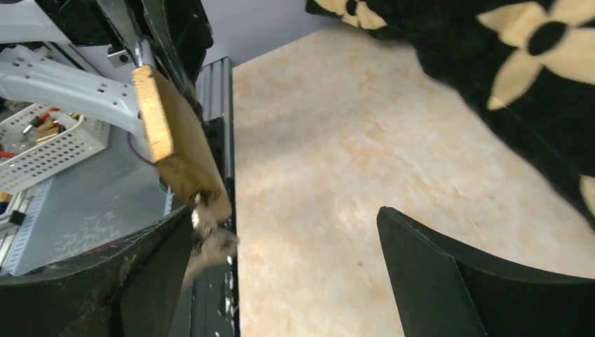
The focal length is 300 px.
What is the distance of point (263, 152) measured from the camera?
52.4 cm

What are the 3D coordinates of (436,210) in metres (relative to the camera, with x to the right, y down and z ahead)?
(0.170, 0.049, 0.370)

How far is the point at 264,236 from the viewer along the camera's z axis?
1.430 feet

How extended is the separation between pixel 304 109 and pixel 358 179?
0.18 metres

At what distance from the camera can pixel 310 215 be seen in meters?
0.43

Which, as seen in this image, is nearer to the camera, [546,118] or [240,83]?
[546,118]

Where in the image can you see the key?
(208, 245)

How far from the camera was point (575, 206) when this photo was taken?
0.31 meters

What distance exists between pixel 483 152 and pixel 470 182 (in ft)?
0.16

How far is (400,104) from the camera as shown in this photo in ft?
1.56

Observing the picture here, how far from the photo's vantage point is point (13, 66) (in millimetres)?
391

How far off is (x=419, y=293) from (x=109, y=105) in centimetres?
45.7

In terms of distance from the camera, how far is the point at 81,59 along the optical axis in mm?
692

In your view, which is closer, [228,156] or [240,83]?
[228,156]

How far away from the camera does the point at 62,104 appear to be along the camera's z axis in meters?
0.41

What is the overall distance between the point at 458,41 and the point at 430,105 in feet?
0.31

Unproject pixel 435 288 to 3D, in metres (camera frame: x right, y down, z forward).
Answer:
(0.043, 0.036, 0.093)

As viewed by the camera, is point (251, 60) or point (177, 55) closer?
point (177, 55)
